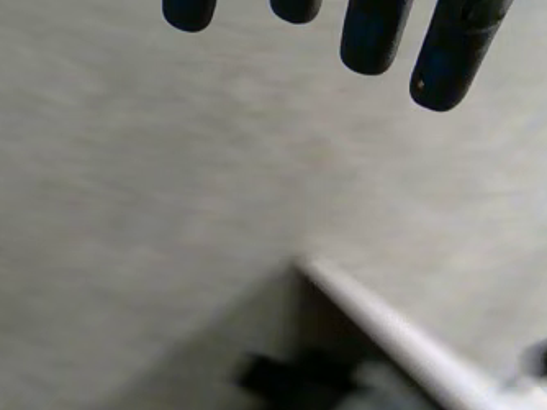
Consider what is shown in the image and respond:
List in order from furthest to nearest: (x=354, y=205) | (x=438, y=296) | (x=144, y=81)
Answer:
(x=438, y=296)
(x=354, y=205)
(x=144, y=81)

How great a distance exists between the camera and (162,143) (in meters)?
0.871

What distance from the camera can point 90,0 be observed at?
721mm

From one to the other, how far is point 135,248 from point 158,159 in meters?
0.144

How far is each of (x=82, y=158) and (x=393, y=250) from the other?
68.1 centimetres

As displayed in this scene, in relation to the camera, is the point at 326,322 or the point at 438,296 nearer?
the point at 326,322

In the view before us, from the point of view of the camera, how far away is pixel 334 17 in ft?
3.040

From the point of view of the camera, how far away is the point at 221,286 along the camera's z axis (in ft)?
3.529

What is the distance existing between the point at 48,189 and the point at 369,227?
61.1cm

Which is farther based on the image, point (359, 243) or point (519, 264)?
point (519, 264)

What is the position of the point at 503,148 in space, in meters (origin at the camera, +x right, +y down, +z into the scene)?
(0.425, -0.103, 1.302)

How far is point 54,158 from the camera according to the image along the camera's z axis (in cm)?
78.9

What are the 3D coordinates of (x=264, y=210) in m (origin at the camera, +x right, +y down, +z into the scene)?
(-0.016, 0.010, 1.041)

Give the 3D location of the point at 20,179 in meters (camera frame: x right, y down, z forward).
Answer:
(-0.316, -0.033, 0.776)

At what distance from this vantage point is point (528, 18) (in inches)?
45.24

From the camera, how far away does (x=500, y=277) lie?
156.3 cm

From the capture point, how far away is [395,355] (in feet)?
3.284

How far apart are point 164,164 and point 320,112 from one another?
0.257 metres

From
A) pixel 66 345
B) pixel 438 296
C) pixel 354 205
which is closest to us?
pixel 66 345

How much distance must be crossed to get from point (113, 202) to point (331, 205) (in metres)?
0.400

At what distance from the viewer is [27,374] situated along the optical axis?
3.082ft

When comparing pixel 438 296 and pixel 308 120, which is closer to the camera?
pixel 308 120

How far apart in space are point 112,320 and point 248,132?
0.357m
